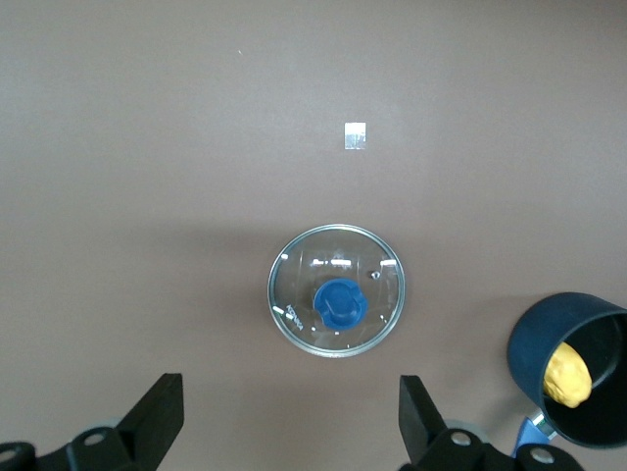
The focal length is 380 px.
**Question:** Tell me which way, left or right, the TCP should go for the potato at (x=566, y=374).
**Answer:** The answer is right.

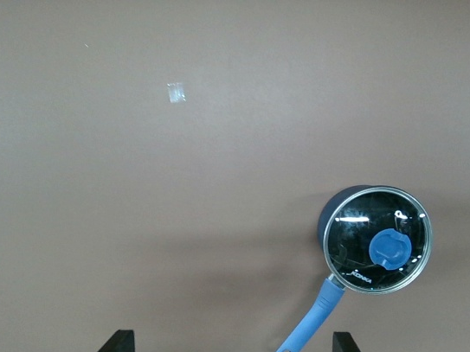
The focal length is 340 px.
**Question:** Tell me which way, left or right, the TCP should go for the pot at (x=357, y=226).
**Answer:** The answer is right.

